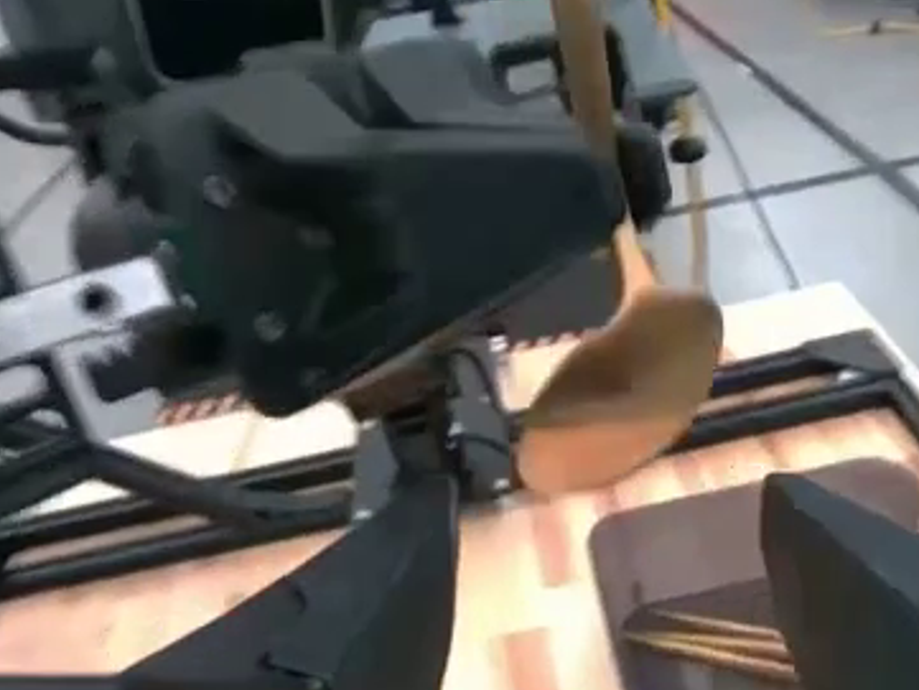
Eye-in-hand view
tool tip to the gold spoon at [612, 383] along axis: 2.2 cm
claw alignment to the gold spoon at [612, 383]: 0.0 cm to the left; 0.8 cm up
